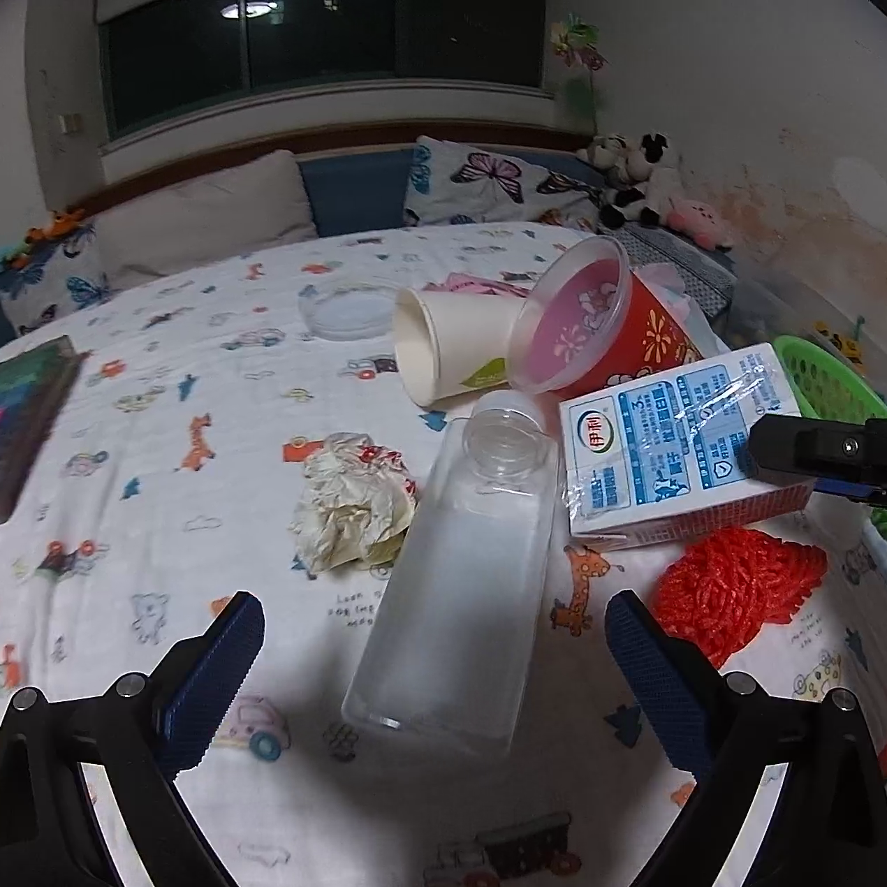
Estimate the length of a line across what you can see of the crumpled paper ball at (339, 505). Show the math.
Physical span ~ 4.5 cm
Opposite edges: (300, 497), (411, 521)
Span in the image = sqrt((411 - 300)**2 + (521 - 497)**2) = 114 px
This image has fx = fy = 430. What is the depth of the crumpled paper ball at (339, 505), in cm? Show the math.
Distance = focal length * physical span / span in the image = 430 * 4.5 / 114 = 17.0 cm
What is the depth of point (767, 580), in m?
0.13
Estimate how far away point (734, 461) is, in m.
0.13
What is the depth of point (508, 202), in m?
1.01
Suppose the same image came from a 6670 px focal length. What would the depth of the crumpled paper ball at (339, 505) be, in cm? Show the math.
Distance = focal length * physical span / span in the image = 6670 * 4.5 / 114 = 263.3 cm
